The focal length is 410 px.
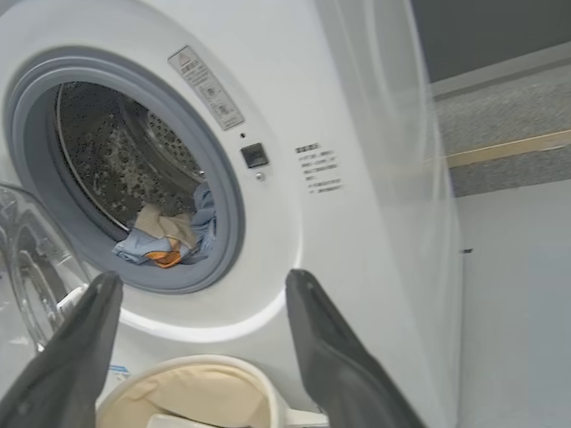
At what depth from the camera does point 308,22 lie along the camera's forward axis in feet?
0.982

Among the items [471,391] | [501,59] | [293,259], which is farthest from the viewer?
[501,59]

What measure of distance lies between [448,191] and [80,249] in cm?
60.9

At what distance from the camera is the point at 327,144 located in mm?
349

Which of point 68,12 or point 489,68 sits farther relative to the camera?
point 489,68

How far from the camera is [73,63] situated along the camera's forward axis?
1.274ft

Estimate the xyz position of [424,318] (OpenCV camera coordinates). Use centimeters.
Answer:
(14.4, 11.1, 47.0)

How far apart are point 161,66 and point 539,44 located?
1.085m

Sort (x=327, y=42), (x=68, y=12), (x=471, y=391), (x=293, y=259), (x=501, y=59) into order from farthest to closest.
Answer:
1. (x=501, y=59)
2. (x=471, y=391)
3. (x=293, y=259)
4. (x=68, y=12)
5. (x=327, y=42)

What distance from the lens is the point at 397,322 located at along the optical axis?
0.442 m

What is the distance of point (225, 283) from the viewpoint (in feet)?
1.736

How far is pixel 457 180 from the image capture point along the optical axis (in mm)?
1023

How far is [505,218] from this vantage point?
0.937 metres

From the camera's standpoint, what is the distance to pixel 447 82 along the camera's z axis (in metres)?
1.205

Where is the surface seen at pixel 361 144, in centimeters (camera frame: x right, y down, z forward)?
(5.9, -5.6, 35.0)

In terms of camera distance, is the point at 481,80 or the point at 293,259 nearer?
the point at 293,259

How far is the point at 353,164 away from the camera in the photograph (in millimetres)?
353

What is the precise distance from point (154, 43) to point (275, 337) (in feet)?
1.202

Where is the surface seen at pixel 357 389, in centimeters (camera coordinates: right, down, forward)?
(1.4, 3.4, 8.3)

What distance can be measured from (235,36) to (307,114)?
0.082 metres

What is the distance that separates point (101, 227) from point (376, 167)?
1.425ft

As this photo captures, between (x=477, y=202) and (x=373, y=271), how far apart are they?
0.690 meters

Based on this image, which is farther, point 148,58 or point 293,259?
point 293,259
